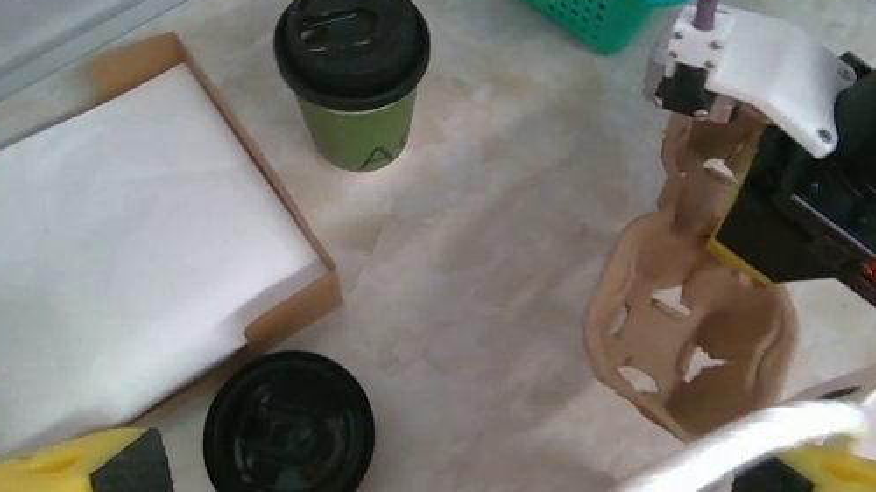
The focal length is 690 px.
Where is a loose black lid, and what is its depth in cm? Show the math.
Location: (288, 435)
Edges: (204, 437), (375, 437)
Size in pixels = 375 - 204 = 171 px
Actual size ≈ 9.0 cm
Distance = focal length * actual size / size in pixels = 690 * 9.0 / 171 = 36.3 cm
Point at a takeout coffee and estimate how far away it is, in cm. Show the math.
Location: (353, 72)
Edges: (297, 101), (429, 37)
Size in pixels = sqrt((429 - 297)^2 + (101 - 37)^2) = 147 px
Actual size ≈ 8.3 cm
Distance = focal length * actual size / size in pixels = 690 * 8.3 / 147 = 39.0 cm
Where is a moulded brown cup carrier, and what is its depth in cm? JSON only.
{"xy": [694, 335], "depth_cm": 35.9}
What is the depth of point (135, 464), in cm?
8.6
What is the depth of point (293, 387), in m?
0.382
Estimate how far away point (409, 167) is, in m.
0.483
